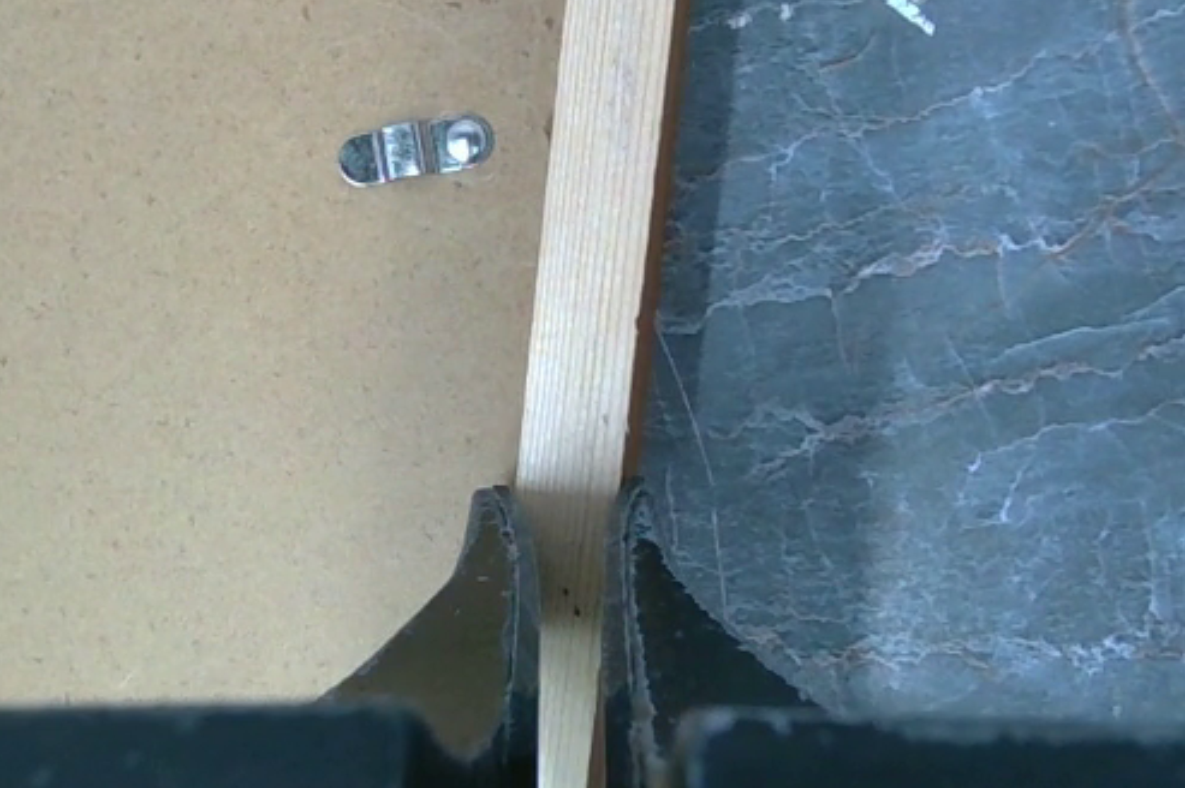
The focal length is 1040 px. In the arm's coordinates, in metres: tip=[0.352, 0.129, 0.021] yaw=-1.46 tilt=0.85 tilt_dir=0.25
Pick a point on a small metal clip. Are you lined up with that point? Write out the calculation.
Small metal clip: at (412, 147)
Spot straight below the gripper: (586, 506)
Offset right in the image ≈ -0.026 m
Offset up in the image ≈ 0.054 m
Image right, in the arm's axes = (cos(yaw), sin(yaw)) = (cos(-1.46), sin(-1.46)) = (0.111, -0.994)
Image up, in the arm's axes = (-sin(yaw), cos(yaw)) = (0.994, 0.111)
Move = offset right · image right + offset up · image up = -0.026 · (0.111, -0.994) + 0.054 · (0.994, 0.111) = (0.051, 0.032) m
Goal = tip + move = (0.352, 0.129) + (0.051, 0.032) = (0.403, 0.161) m
Distance to move = √(0.051² + 0.032²) = 0.060 m
Lined up (within 0.02 m)? 0.060 ≥ 0.02, so no
